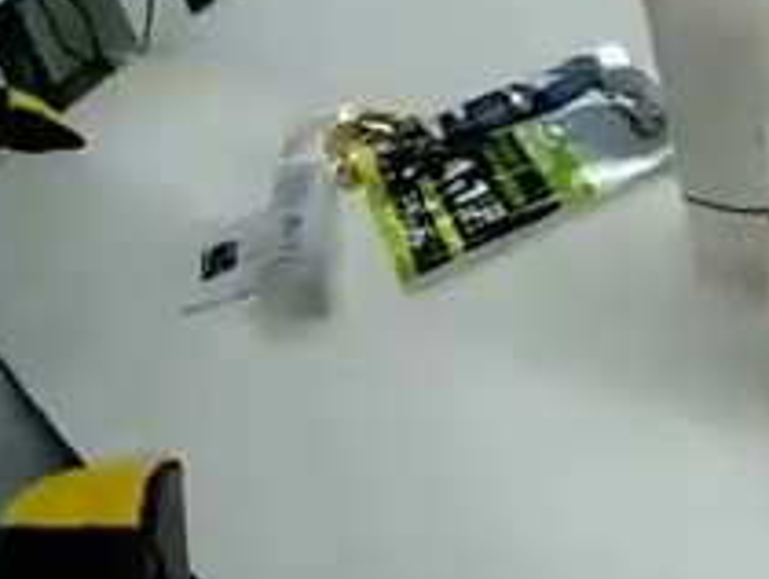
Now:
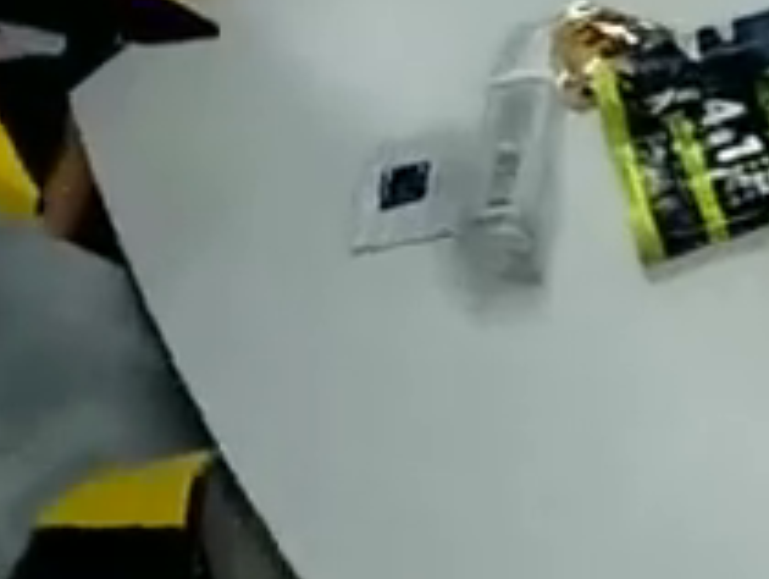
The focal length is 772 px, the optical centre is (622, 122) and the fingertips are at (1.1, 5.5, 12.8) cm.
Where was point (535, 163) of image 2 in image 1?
[315, 223]
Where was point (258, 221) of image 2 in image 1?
[107, 302]
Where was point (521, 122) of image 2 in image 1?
[303, 192]
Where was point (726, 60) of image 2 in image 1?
[461, 133]
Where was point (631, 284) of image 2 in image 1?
[396, 300]
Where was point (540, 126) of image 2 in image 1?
[318, 196]
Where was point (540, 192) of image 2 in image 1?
[322, 246]
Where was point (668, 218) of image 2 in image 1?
[420, 249]
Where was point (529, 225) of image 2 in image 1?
[314, 267]
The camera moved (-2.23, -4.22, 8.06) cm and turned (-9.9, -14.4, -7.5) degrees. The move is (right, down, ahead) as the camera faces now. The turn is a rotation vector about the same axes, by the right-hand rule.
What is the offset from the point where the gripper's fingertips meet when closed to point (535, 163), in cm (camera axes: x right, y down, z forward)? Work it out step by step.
Match in image 1: (315, 223)
Lens distortion: large, but it mostly cancels out here
With the camera's turn undone = (315, 223) rotated by (9.9, 14.4, 7.5) degrees = (523, 61)
Disparity in y = 61 − 163 = -102 px
Pixels from centre = 61 − 122 = -61 px
Depth = (focal length × move down − pixels from centre × move ahead) ÷ disparity = (772 × (-4.22) − (-61) × 8.06) ÷ (-102) = (-3257.84 − (-491.66)) ÷ (-102) = -2766.18 ÷ (-102) = 27.1 cm
Right of the camera = (x − centre x) × depth ÷ focal length = (535 − 622) × 27.1 ÷ 772 = -3.1 cm
Down from the camera = (y − centre y) × depth ÷ focal length = (163 − 122) × 27.1 ÷ 772 = 1.4 cm
From the fingertips = (right, down, depth) − fingertips = (-3.1, 1.4, 27.1) − (1.1, 5.5, 12.8) = (-4.2, -4.1, 14.3) cm
Between the fingers? no
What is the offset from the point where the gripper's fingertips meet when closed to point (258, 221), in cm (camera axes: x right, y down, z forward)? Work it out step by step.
Match in image 1: (107, 302)
Lens distortion: too large to triangulate
Depth ≈ 31.8 cm
Right of the camera ≈ -16.4 cm
Down from the camera ≈ 4.5 cm
From the fingertips = (right, down, depth) − fingertips = (-16.4, 4.5, 31.8) − (1.1, 5.5, 12.8) = (-17.5, -1.0, 19.0) cm
Between the fingers? no
